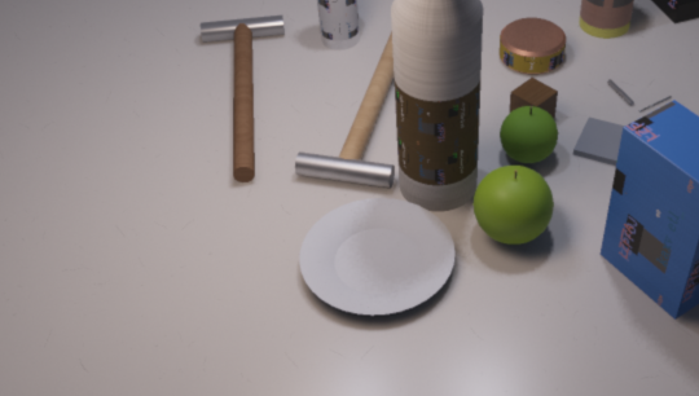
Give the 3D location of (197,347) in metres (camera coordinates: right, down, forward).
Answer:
(-0.146, 0.144, 0.893)

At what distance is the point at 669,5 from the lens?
3.985 ft

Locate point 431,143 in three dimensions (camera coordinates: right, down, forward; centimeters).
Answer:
(8.4, -5.6, 92.8)

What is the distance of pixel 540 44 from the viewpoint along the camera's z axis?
1143mm

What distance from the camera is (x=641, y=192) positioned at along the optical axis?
2.723 ft

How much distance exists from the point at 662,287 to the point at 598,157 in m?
0.21

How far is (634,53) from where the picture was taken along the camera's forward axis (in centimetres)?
117.4

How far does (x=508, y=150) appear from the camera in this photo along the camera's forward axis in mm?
1021

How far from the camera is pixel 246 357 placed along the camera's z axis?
2.886ft

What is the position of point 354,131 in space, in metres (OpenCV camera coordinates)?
(0.005, -0.078, 1.064)

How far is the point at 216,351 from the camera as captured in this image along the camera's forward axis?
88.8cm

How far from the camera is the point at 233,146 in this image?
1068 millimetres

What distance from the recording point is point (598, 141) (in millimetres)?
1047
